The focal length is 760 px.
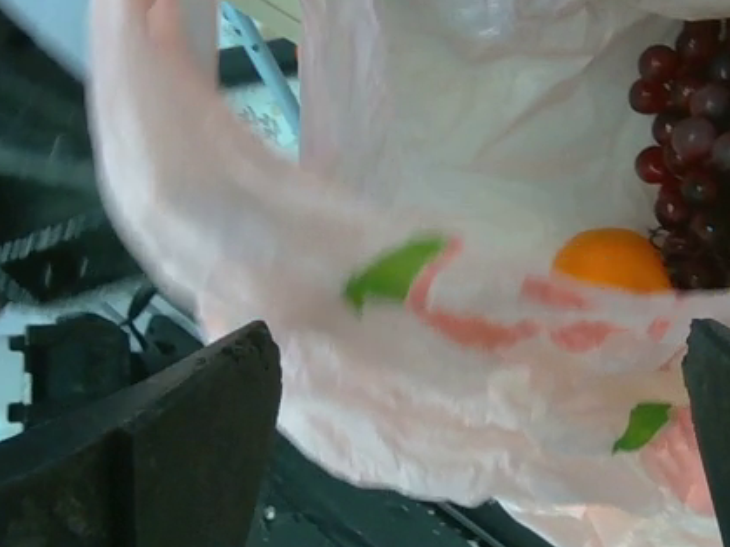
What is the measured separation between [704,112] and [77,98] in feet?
0.873

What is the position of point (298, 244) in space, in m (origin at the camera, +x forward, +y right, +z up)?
(0.169, -0.014, 0.006)

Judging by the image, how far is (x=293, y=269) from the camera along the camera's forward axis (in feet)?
0.556

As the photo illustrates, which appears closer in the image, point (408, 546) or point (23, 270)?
point (23, 270)

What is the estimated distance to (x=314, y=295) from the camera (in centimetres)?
17.1

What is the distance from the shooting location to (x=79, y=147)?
0.644 feet

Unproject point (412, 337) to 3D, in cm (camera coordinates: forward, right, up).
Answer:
(17.1, 1.1, -1.4)

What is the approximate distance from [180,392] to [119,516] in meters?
0.020

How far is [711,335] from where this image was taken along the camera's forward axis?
12.5 cm

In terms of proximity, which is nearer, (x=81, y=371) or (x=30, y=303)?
(x=30, y=303)

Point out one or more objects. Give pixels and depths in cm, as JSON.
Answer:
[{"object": "orange fruit", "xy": [608, 262], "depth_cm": 33.9}]

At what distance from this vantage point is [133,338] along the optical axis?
0.717 meters

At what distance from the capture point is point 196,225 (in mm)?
168

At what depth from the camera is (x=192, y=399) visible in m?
0.111

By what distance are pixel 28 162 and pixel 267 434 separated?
0.101 meters

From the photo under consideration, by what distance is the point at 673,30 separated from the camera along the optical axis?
36.0 cm

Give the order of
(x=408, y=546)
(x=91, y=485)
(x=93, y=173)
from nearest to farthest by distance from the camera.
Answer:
(x=91, y=485)
(x=93, y=173)
(x=408, y=546)

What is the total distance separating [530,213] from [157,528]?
29.4 cm
